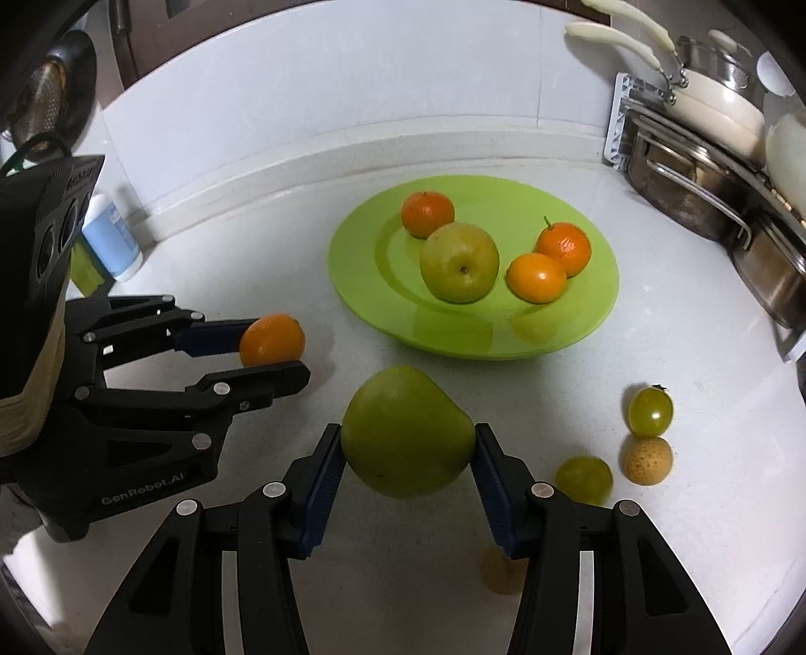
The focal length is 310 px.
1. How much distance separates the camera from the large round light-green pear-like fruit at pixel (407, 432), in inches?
3.7 inches
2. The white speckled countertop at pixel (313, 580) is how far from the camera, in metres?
0.111 metres
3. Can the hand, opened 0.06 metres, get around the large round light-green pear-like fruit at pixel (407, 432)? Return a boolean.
true
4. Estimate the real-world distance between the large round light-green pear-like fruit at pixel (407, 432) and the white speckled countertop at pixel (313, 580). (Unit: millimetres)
97 millimetres
